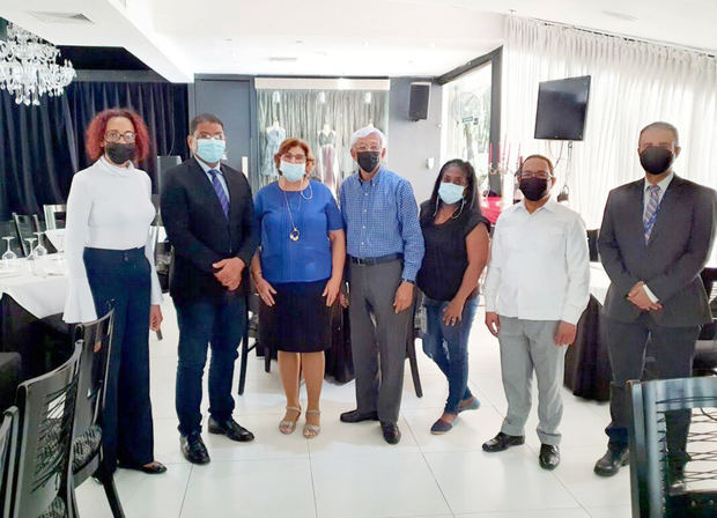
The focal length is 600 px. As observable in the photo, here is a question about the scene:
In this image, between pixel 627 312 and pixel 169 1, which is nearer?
pixel 627 312

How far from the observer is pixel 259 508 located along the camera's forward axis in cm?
240

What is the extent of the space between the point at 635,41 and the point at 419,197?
16.5 ft

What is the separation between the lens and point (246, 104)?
900 cm

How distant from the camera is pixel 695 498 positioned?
4.38ft

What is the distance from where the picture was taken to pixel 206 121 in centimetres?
269

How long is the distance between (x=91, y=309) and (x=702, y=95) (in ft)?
13.1

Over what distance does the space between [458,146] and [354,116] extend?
166 cm

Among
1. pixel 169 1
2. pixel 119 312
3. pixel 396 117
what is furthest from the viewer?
pixel 396 117

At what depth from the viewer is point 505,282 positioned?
271 cm

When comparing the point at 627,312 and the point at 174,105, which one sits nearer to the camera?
the point at 627,312

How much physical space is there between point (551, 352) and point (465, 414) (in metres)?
0.89

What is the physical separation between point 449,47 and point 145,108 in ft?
16.7

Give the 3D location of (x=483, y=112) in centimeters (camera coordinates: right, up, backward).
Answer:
(175, 204, -836)

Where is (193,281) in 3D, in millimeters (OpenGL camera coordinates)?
(-727, -99, -2645)

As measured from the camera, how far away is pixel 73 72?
690 cm

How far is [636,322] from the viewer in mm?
2549

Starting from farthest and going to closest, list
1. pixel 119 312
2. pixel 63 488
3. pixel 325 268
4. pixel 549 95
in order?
pixel 549 95
pixel 325 268
pixel 119 312
pixel 63 488

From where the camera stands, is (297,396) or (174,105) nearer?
(297,396)

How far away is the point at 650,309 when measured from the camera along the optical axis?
247 centimetres

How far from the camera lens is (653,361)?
274 cm

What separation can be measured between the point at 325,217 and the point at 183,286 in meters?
0.73

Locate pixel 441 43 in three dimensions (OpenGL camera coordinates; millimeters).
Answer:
(912, 2379, -6613)
